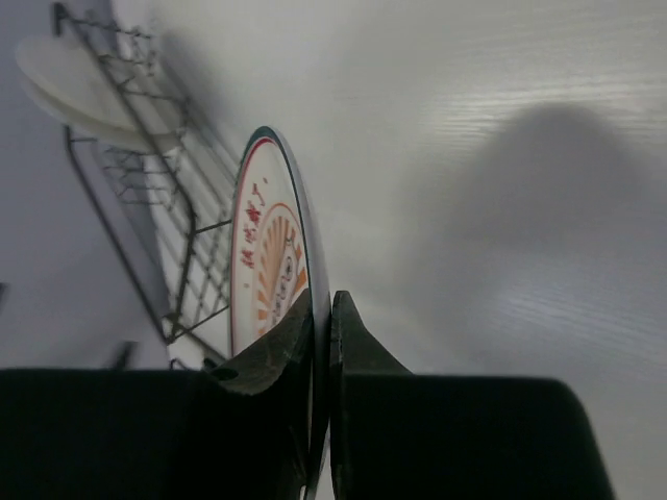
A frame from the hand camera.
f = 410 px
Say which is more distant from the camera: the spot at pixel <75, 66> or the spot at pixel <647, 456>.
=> spot at pixel <75, 66>
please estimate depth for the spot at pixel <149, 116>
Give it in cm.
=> 47.7
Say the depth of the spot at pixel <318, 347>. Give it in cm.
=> 11.0
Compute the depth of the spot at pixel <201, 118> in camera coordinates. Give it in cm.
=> 56.8
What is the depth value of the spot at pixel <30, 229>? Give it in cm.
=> 68.9
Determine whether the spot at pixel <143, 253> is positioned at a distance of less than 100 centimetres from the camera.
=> Yes
